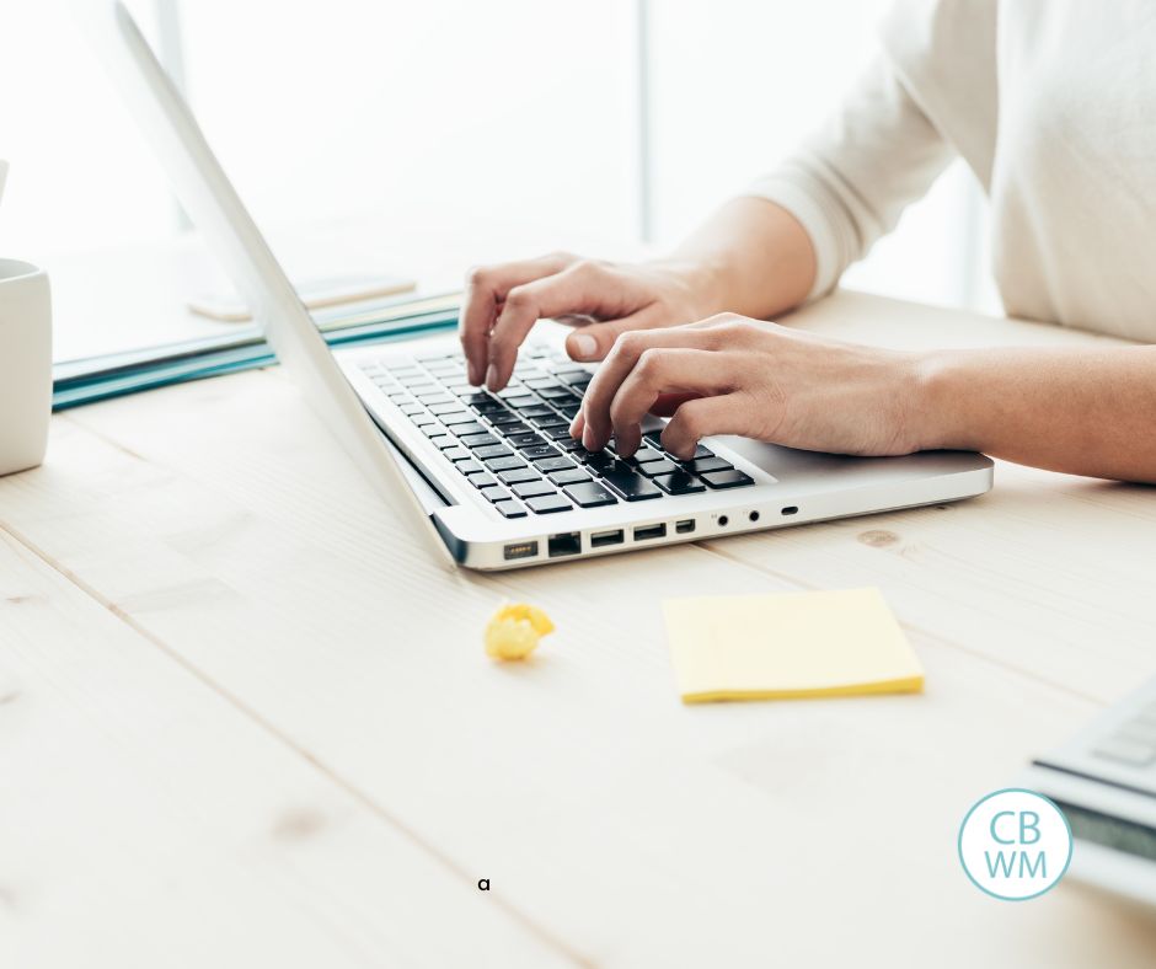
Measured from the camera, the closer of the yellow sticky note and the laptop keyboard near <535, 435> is the yellow sticky note.
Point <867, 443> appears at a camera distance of seventy-four centimetres.
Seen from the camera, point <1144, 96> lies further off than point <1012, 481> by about fifteen centimetres.
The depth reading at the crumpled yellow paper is sixty-two centimetres.
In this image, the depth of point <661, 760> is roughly fifty-seven centimetres.
